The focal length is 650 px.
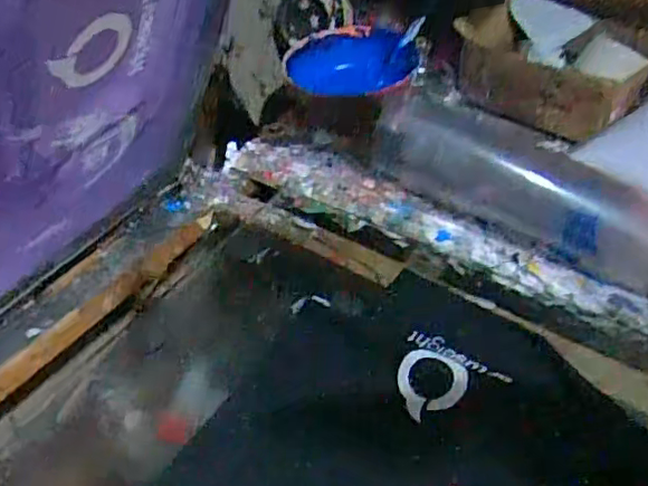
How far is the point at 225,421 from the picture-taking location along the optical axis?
1.908 ft

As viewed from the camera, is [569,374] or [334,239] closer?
[569,374]

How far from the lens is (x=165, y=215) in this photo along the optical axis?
75.9 centimetres

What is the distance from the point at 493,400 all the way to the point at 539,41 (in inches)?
19.46

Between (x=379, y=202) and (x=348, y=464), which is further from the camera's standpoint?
(x=379, y=202)

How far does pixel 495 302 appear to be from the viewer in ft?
2.132

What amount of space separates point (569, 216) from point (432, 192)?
142mm

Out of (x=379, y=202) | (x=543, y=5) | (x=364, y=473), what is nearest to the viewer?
(x=364, y=473)

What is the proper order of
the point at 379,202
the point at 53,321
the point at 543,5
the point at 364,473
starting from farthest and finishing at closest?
the point at 543,5, the point at 379,202, the point at 53,321, the point at 364,473

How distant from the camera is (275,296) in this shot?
26.44 inches

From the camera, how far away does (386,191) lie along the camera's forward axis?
753 millimetres

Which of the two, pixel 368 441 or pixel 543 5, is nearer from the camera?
pixel 368 441

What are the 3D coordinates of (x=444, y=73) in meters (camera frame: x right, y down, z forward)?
(0.151, -0.215, 0.841)

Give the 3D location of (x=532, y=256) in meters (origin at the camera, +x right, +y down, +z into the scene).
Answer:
(0.208, 0.014, 0.672)

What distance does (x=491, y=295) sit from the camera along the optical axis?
656 millimetres

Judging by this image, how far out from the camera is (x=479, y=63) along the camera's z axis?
0.839m

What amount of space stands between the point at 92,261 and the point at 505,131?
0.502m

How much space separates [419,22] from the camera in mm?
828

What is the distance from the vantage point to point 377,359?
0.605m

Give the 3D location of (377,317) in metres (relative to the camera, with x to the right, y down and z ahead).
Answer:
(0.051, 0.073, 0.642)

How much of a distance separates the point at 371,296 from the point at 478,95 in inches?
13.66

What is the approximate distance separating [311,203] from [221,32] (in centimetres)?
29.3

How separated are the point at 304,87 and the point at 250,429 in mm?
473
